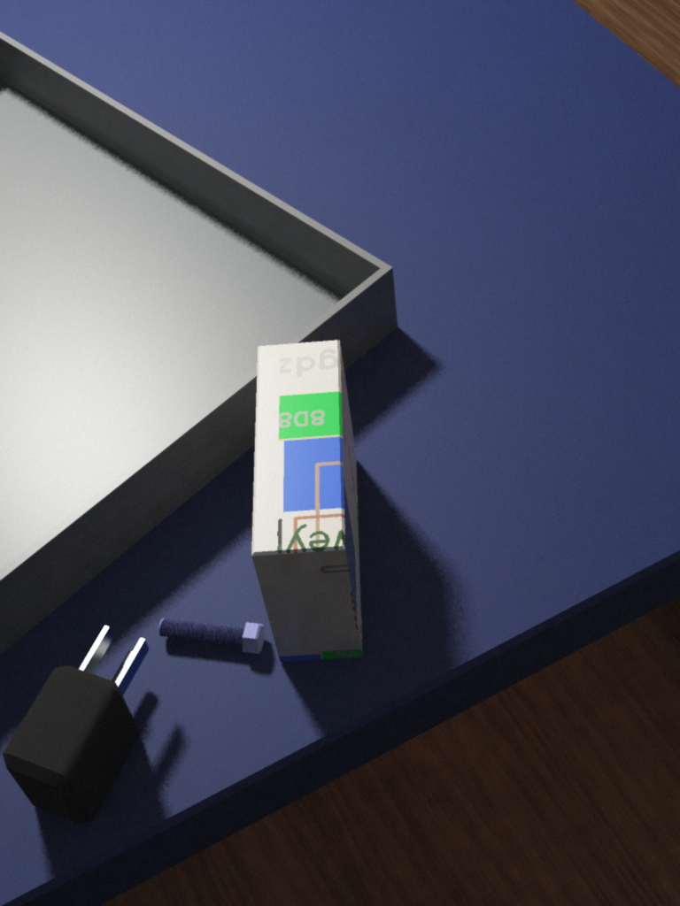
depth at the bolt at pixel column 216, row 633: 40.9 cm.
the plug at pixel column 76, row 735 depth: 36.2 cm.
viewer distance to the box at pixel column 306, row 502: 36.8 cm.
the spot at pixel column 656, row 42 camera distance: 77.6 cm.
